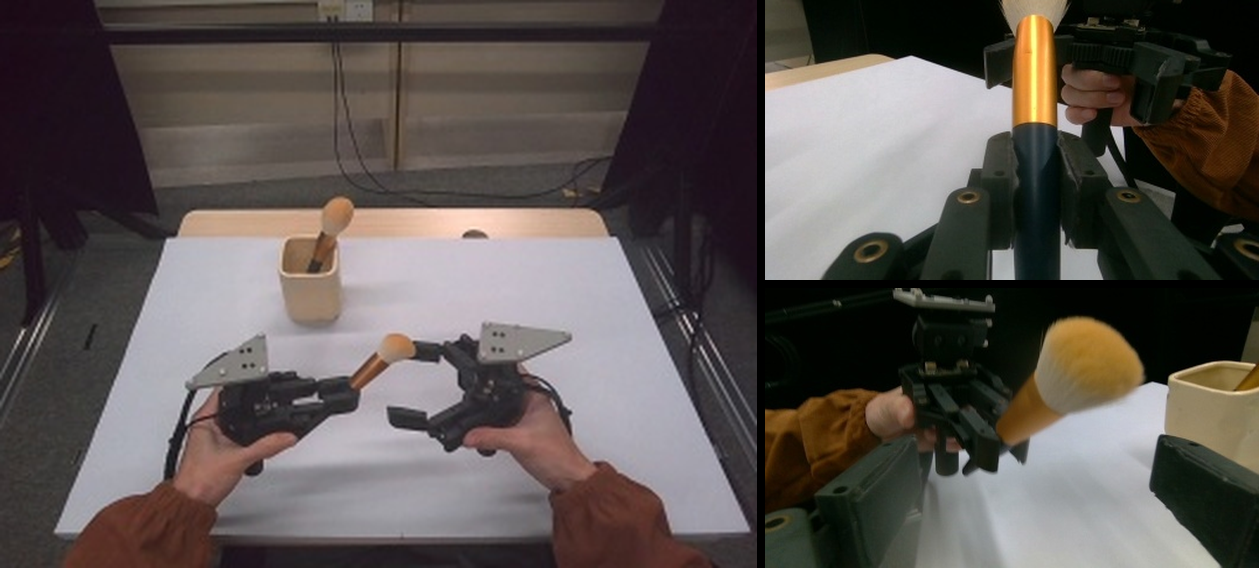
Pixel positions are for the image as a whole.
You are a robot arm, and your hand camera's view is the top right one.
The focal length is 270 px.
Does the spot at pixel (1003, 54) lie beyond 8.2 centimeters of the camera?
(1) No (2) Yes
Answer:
2
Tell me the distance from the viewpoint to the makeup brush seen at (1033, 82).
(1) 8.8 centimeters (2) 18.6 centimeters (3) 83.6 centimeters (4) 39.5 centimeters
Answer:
1
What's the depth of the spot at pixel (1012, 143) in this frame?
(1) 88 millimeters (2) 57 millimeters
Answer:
1
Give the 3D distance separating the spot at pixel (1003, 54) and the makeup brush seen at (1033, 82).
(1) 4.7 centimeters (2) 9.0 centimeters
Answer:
2
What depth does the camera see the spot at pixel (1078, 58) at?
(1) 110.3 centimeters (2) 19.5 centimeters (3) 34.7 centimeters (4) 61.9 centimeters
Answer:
2
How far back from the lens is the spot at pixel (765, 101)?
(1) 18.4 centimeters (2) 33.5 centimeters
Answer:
2
